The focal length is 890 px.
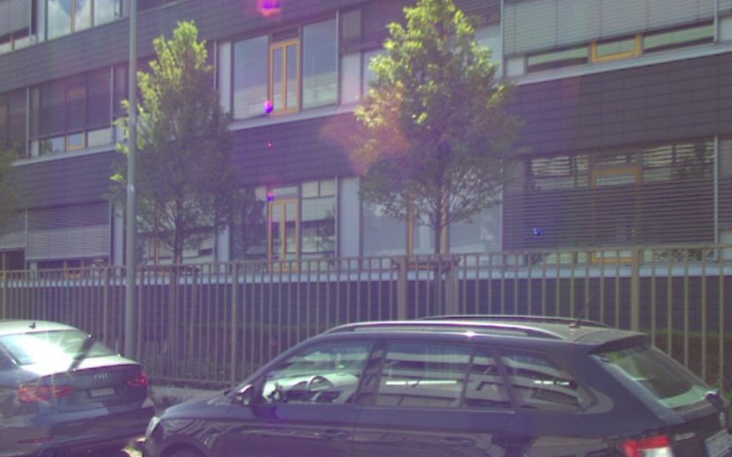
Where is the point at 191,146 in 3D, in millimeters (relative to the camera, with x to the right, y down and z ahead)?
(-2728, -1234, 13669)

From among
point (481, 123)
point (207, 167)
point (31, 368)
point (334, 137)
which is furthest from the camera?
point (334, 137)

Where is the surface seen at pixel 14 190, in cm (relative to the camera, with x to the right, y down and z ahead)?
(-691, -75, 1685)

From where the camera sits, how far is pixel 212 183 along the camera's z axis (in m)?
14.6

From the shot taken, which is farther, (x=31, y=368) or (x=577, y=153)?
(x=577, y=153)

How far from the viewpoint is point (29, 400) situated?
24.3 feet

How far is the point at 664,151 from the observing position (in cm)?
1699

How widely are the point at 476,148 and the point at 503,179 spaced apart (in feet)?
3.74

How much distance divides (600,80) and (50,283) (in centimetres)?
1080

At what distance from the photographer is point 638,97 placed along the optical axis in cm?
1715

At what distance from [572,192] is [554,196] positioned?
33 cm

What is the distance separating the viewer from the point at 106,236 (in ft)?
82.0

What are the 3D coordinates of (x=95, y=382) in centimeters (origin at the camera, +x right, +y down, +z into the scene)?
(-249, 137, 787)

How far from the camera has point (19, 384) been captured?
746 cm

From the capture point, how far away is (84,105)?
25960 mm

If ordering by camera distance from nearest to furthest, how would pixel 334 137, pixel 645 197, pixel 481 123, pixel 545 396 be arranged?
pixel 545 396
pixel 481 123
pixel 645 197
pixel 334 137

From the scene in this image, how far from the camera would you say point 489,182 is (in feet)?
38.1

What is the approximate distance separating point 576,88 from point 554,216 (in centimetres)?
239

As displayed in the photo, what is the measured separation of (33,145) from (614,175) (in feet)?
59.4

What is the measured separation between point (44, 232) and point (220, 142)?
1437cm

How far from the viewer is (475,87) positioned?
11071 millimetres

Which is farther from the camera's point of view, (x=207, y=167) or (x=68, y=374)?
(x=207, y=167)
